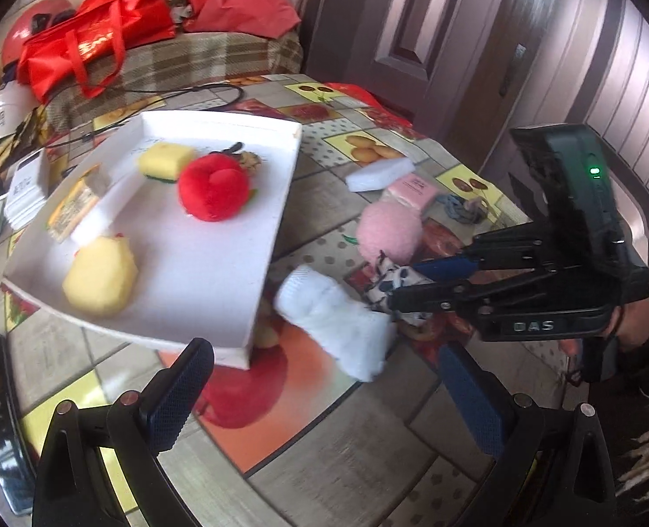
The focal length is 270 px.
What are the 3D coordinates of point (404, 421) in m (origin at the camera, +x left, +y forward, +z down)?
(-0.057, 0.165, 0.114)

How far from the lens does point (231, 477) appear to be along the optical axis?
0.119m

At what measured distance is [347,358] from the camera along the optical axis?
17.3cm

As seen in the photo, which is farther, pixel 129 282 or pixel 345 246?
pixel 345 246

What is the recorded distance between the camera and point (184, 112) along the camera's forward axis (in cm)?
29.9

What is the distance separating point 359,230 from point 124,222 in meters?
0.229

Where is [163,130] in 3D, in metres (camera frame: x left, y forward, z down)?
(0.237, 0.311, -0.197)

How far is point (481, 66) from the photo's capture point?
0.405m

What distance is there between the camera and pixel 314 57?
692 mm

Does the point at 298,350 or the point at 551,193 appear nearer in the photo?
the point at 551,193

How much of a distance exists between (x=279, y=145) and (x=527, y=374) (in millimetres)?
408

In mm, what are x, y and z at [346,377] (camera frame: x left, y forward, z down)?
(-15, 179, 81)

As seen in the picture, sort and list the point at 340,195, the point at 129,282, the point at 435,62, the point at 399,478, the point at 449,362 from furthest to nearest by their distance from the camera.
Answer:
the point at 435,62 > the point at 340,195 > the point at 129,282 > the point at 399,478 > the point at 449,362

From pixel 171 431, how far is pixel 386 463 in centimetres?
14.5

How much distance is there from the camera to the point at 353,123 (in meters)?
0.452

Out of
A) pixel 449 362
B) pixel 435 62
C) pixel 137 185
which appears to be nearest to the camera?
pixel 449 362

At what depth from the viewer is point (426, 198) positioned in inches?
11.71

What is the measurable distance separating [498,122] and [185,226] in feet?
2.083

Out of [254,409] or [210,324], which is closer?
[254,409]

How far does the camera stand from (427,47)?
0.566 m

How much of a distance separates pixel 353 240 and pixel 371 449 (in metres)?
0.187

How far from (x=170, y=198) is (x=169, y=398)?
23.5 centimetres

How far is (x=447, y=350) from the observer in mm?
101
